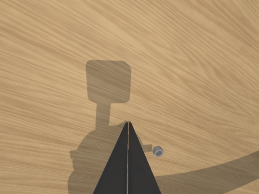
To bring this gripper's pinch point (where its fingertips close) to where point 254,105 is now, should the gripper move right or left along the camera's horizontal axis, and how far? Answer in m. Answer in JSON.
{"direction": "right", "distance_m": 0.191}

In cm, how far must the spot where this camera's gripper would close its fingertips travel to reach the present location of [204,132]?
11.9

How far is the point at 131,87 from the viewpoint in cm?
11.0

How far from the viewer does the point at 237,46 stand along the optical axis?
4.60 inches

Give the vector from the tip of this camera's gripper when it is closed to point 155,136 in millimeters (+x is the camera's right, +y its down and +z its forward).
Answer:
(38, 17, 15)

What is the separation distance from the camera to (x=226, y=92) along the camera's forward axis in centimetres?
13.4

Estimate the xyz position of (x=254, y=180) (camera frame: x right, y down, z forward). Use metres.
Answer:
(0.271, 0.182, 0.212)

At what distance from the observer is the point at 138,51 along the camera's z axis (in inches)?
3.96

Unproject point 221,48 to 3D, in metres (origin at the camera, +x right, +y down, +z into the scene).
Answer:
(0.109, -0.057, 0.114)

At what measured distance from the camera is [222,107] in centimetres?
14.0

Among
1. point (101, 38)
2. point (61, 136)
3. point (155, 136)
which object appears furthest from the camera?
point (155, 136)

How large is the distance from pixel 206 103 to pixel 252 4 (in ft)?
0.383

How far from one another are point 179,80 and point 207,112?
0.069 meters

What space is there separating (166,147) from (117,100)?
0.102 metres

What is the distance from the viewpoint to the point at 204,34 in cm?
10.6

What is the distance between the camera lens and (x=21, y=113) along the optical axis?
100 millimetres

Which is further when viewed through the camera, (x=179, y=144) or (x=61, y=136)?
(x=179, y=144)

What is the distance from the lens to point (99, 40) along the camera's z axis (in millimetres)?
93

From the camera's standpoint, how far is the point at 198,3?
0.318ft

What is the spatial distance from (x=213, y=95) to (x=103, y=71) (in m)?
0.145

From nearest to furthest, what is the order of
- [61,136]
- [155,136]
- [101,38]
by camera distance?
[101,38]
[61,136]
[155,136]

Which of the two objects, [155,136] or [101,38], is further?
[155,136]

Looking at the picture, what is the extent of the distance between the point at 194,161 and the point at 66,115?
0.675ft

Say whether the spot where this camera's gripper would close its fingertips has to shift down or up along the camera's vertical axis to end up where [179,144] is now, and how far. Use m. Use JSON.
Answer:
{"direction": "down", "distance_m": 0.035}

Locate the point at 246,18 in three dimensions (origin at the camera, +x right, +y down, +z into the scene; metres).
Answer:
(0.131, -0.088, 0.109)

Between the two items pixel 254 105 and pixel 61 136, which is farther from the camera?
pixel 254 105
